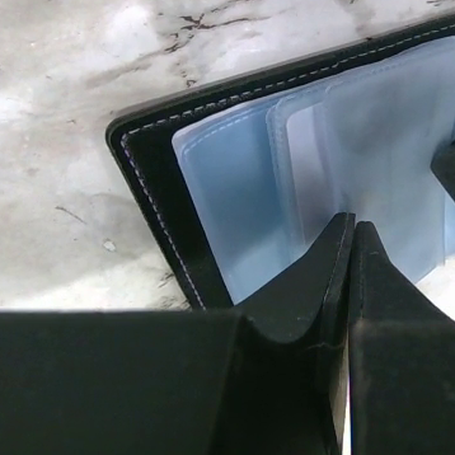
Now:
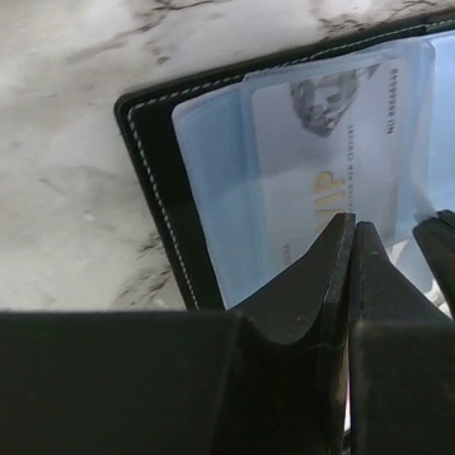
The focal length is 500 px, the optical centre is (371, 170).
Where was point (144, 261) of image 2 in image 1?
[166, 289]
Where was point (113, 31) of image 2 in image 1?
[137, 51]
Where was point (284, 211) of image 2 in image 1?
hidden
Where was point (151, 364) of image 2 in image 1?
on the gripper
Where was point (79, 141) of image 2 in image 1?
[99, 168]
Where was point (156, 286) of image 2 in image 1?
hidden
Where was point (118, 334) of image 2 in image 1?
on the gripper
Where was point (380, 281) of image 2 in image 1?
on the gripper
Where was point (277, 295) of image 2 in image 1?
on the gripper
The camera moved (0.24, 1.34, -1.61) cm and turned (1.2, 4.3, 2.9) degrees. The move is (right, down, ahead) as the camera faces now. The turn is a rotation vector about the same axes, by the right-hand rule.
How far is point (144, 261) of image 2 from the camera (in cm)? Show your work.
Match in image 1: (166, 289)
Lens distortion: small
Without the rotation = (166, 289) rotated by (-1.2, -4.3, -2.9) degrees = (126, 316)
Shift in y = 316 - 261 = 55 px
Pixels from centre = 316 - 170 = 146 px
Depth = (focal length * move down - pixels from centre * move ahead) / shift = (500 * 1.34 - 146 * (-1.61)) / 55 = (670 - (-235.06)) / 55 = 905.06 / 55 = 16.5 cm
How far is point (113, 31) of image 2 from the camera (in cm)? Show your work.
Match in image 1: (137, 51)
Lens distortion: small
Without the rotation = (137, 51) rotated by (-1.2, -4.3, -2.9) degrees = (85, 71)
Shift in y = 71 - 31 = 40 px
Pixels from centre = 71 - 170 = -99 px
Depth = (focal length * move down - pixels from centre * move ahead) / shift = (500 * 1.34 - (-99) * (-1.61)) / 40 = (670 - 159.39) / 40 = 510.61 / 40 = 12.8 cm
